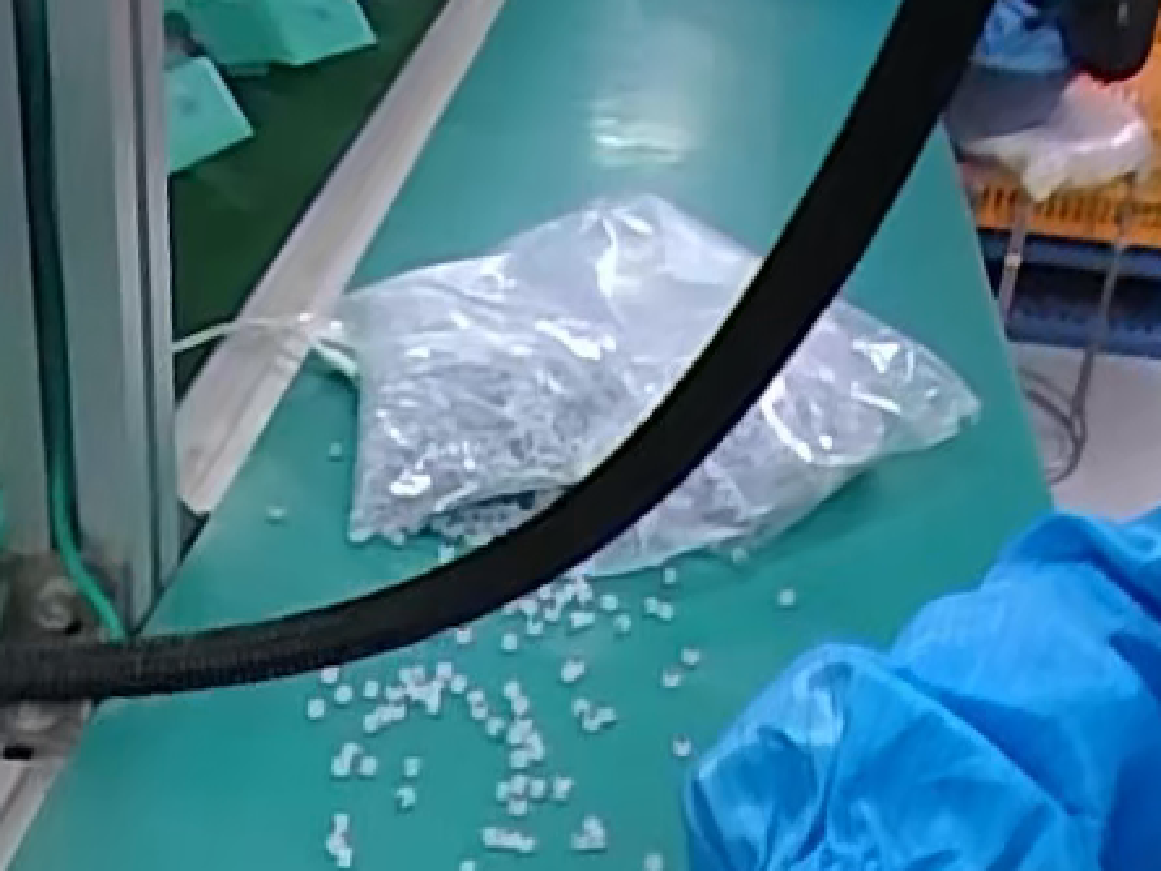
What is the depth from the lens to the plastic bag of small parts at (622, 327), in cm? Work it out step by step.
Opposite edges: (349, 523), (979, 401)
Real span across the line of sight: about 24.3 cm
Apparent span = sqrt((979 - 349)^2 + (523 - 401)^2) = 642 px
Focal length: about 1650 px
Depth = focal length * real span / apparent span = 1650 * 24.3 / 642 = 62.5 cm
